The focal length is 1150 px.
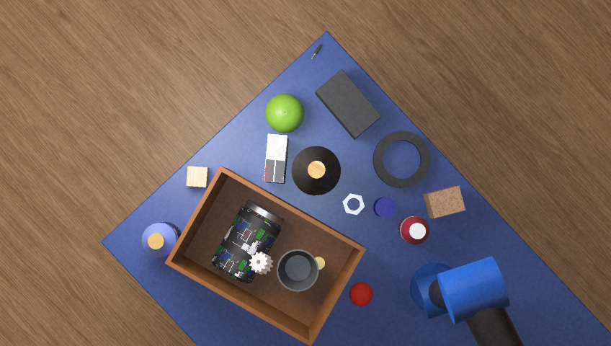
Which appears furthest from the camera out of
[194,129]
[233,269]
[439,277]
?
[194,129]

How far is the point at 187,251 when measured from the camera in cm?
227.1

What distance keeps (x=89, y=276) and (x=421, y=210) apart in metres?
0.99

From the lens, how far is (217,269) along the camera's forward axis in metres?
2.27

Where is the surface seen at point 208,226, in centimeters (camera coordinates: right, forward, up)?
(-19.1, 227.2, -10.6)

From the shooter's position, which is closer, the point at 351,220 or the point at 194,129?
the point at 351,220

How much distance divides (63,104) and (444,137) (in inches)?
37.74

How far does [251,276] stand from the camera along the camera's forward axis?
86.77 inches

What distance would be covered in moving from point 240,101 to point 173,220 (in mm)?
679

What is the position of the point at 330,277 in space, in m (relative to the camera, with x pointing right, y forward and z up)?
(0.049, 2.270, -0.206)

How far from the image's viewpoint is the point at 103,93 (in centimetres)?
289.0

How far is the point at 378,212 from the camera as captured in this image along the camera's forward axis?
220.1 cm

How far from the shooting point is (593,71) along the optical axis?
2.89 meters

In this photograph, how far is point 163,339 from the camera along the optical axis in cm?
287.8

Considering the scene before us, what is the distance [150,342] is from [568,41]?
129.0 cm

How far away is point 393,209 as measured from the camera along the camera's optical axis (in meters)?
2.20

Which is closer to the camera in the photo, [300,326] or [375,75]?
[300,326]

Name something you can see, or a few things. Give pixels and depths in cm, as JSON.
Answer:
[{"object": "cube", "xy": [197, 176], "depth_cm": 223.8}, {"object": "cup", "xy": [297, 270], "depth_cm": 226.7}]
